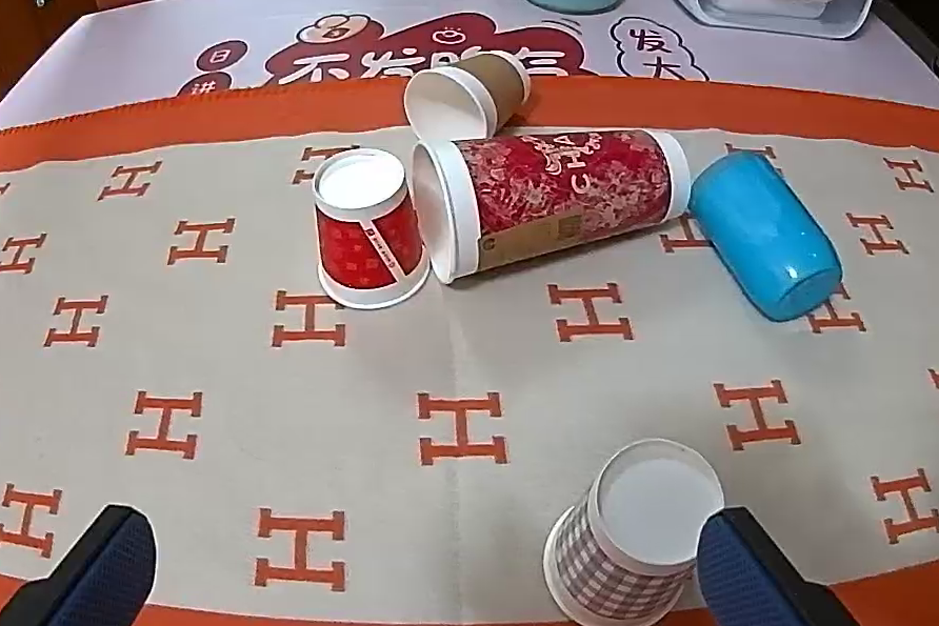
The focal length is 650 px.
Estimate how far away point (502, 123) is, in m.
0.467
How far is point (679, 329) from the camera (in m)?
0.373
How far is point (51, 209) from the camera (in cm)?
48.4
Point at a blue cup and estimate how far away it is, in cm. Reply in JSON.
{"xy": [776, 250], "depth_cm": 34.5}
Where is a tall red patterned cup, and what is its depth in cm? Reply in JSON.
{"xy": [506, 198], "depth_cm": 35.2}
